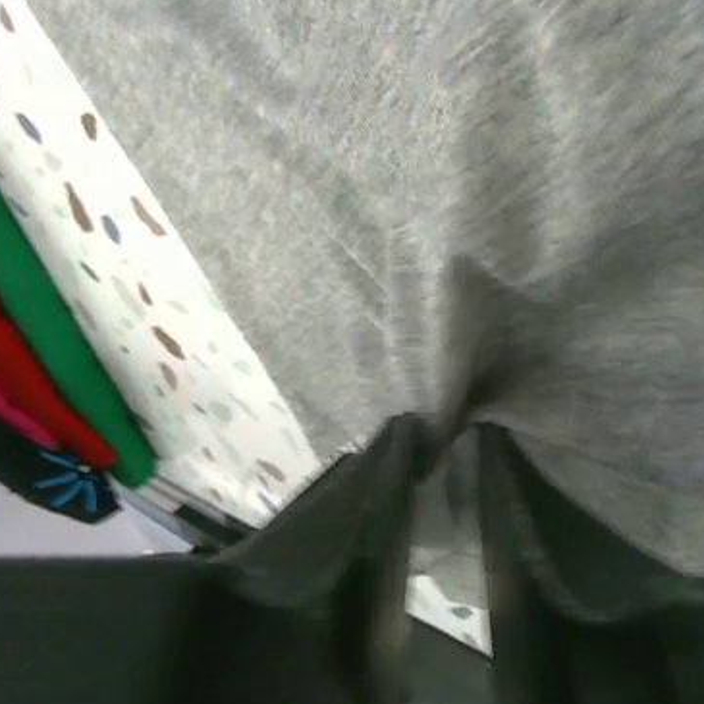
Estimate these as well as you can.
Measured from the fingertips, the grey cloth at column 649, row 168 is 6.6 cm away.
